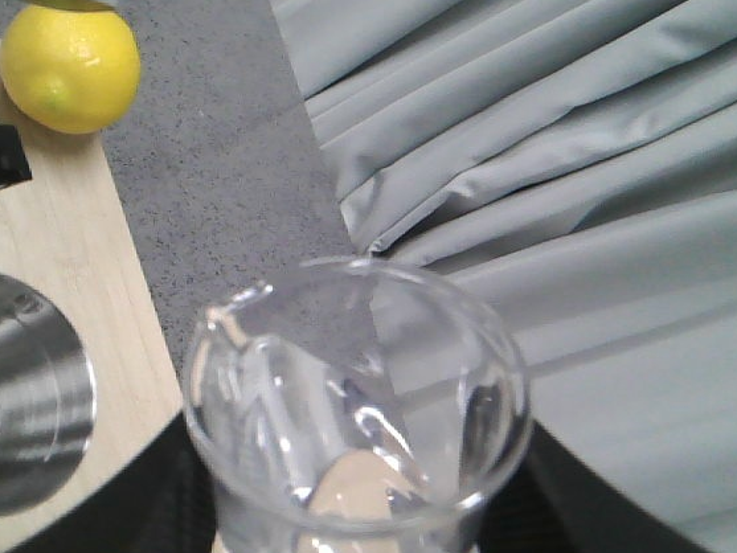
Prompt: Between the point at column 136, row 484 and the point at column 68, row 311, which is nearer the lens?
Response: point at column 136, row 484

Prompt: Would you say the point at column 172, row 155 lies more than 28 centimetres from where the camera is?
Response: Yes.

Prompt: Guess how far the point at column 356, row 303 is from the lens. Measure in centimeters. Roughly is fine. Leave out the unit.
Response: 11

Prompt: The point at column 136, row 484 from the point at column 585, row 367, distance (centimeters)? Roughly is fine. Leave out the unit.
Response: 63

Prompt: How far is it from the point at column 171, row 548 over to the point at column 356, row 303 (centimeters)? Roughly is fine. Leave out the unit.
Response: 5

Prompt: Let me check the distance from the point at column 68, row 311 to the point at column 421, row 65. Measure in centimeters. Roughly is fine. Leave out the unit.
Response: 44

